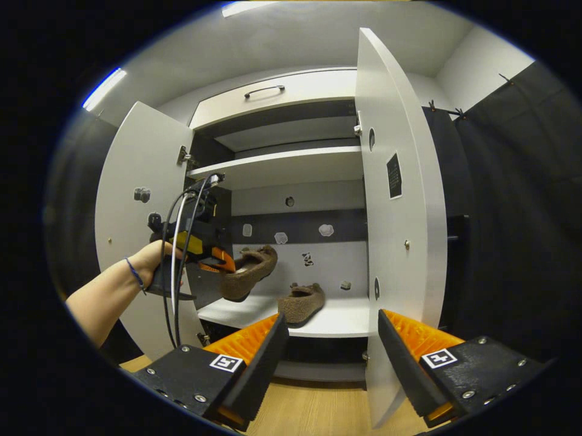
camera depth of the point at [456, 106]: 68.2 centimeters
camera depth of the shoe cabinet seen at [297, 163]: 49.2 centimeters
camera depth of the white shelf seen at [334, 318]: 42.9 centimeters
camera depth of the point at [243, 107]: 47.1 centimeters
